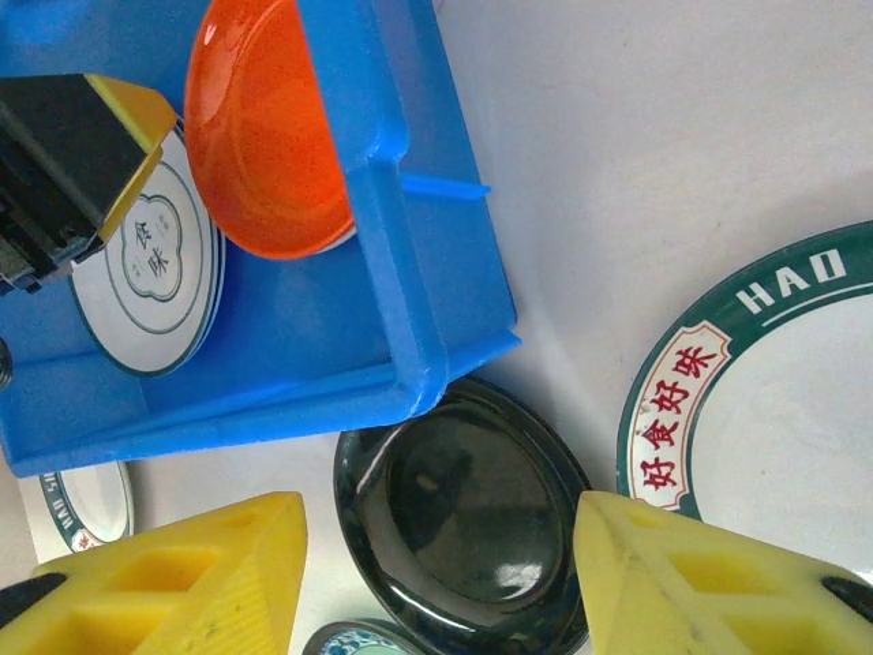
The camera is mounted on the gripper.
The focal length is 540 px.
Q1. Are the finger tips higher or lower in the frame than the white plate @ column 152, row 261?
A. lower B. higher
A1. A. lower

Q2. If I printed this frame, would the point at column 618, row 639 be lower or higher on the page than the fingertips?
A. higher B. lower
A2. B. lower

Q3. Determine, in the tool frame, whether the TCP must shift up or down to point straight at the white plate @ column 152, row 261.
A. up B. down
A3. B. down

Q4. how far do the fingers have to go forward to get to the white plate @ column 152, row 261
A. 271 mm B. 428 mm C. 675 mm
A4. A. 271 mm

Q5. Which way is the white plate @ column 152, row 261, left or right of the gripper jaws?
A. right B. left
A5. B. left

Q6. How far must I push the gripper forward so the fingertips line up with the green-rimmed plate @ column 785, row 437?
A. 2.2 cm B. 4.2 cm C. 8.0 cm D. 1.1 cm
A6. C. 8.0 cm

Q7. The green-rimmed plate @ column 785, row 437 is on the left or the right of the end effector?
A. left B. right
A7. B. right

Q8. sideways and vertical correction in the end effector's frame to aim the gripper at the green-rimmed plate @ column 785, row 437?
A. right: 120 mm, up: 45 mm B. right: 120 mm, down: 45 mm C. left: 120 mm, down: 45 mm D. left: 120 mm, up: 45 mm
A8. B. right: 120 mm, down: 45 mm

